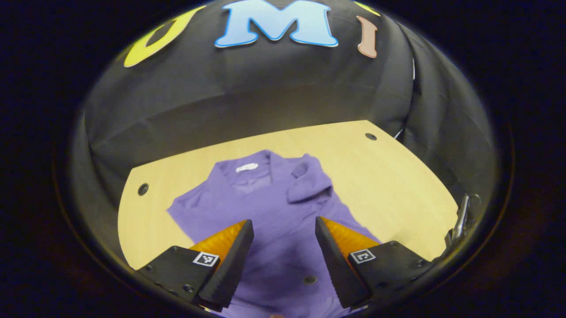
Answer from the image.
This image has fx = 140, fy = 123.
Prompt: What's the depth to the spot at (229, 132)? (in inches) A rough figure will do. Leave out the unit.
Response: 19

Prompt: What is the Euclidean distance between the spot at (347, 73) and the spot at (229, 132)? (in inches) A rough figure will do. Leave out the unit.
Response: 21

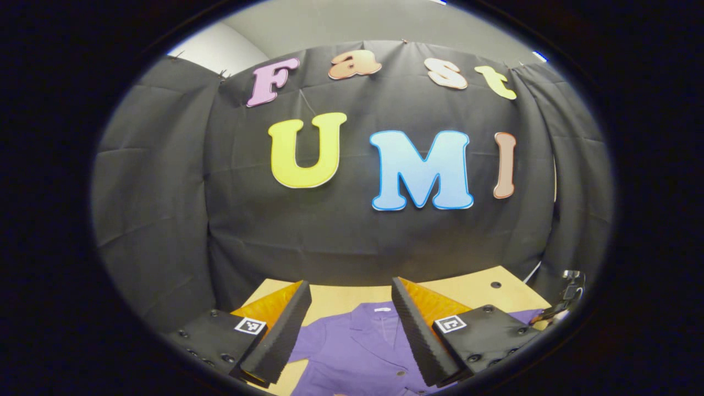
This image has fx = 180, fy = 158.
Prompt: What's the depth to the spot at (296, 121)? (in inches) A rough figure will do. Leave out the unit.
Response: 27

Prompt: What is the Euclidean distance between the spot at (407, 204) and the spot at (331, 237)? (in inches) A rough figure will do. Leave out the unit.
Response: 13

